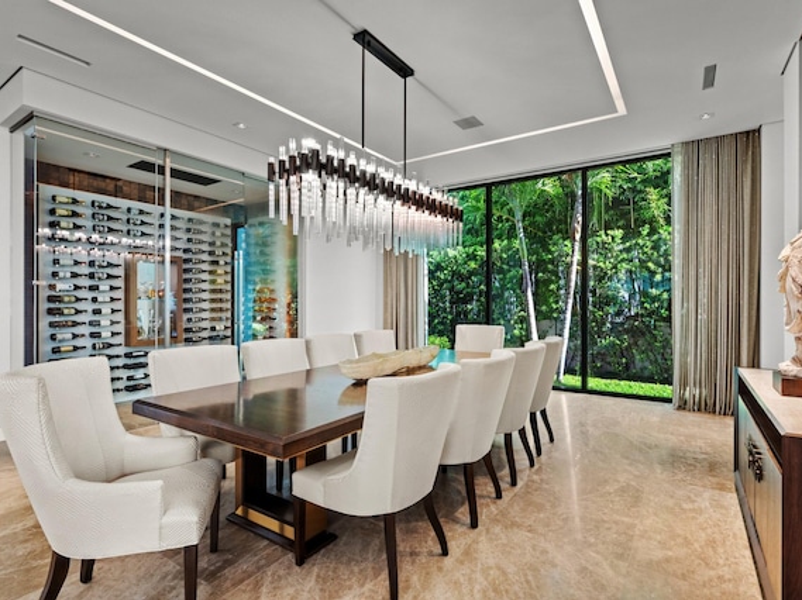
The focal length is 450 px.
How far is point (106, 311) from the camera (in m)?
4.15
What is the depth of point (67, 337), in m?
3.88
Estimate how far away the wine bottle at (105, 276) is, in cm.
413.7
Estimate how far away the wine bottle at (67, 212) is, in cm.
390.4
